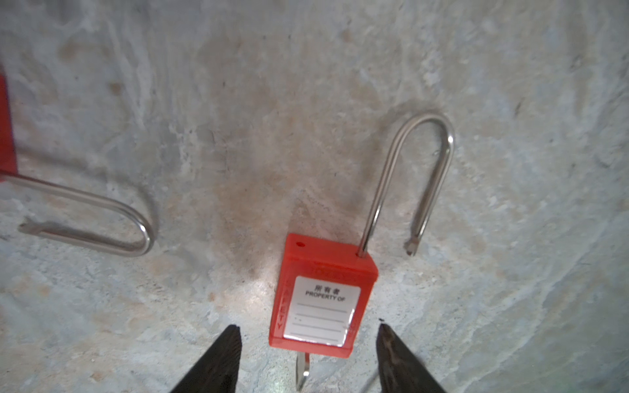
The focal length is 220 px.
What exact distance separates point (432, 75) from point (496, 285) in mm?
106

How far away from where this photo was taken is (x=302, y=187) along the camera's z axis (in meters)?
0.10

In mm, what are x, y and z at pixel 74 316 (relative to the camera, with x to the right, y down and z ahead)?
(-123, 52, 118)

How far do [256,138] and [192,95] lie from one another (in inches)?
1.10

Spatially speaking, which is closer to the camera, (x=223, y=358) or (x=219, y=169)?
(x=223, y=358)

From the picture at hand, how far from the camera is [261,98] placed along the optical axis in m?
0.09

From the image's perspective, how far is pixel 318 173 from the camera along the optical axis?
0.10 meters

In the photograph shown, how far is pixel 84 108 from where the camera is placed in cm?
8.6

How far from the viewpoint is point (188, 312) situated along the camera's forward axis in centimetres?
11.8

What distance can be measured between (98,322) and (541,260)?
0.771ft

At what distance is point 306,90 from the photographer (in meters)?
0.09

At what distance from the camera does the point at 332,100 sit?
0.09m

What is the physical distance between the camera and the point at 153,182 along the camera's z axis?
0.314 feet

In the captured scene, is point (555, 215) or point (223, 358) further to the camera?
point (555, 215)

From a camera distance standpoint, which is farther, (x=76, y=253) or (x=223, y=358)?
(x=76, y=253)

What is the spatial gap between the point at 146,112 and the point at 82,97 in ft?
0.08

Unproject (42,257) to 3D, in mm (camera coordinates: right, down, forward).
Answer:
(-126, 20, 106)

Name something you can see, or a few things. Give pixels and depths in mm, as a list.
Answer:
- red padlock (319,295): 92 mm
